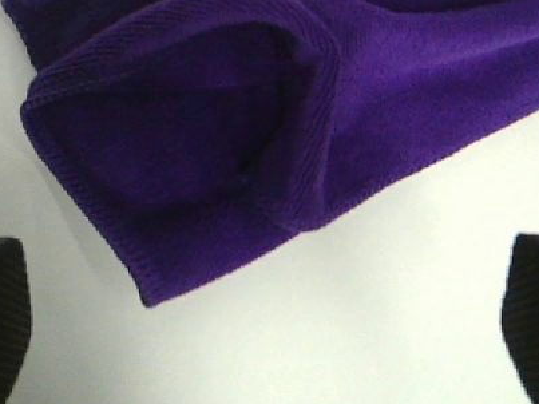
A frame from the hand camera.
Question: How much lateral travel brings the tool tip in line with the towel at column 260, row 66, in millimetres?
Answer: Lining my fingers up with the towel at column 260, row 66 takes a sideways move of 1 millimetre left.

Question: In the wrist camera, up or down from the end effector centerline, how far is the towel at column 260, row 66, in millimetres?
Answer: In the wrist view, the vertical jog that puts the tool tip in line with the towel at column 260, row 66 is 12 millimetres up.

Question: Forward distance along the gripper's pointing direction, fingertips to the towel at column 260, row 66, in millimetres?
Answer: Ignoring sideways offset, the towel at column 260, row 66 is ahead of the fingertips along the gripper's axis by 97 millimetres.

